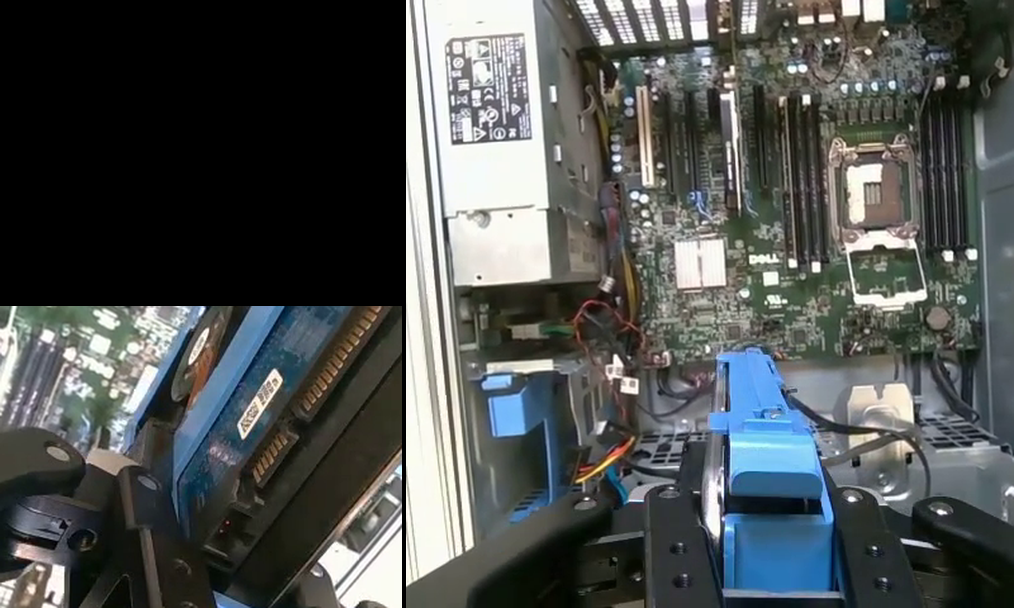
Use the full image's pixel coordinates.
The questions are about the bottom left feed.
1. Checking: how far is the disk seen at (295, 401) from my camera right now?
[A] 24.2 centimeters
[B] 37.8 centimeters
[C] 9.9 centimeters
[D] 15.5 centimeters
[C] 9.9 centimeters
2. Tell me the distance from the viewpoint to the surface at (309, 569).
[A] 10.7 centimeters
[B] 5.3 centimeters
[A] 10.7 centimeters
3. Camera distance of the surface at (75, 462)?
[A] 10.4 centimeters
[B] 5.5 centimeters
[A] 10.4 centimeters
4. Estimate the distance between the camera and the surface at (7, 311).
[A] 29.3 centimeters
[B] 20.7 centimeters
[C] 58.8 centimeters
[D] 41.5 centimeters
[D] 41.5 centimeters
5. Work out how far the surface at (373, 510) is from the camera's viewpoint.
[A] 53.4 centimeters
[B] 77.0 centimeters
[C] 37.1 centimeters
[C] 37.1 centimeters
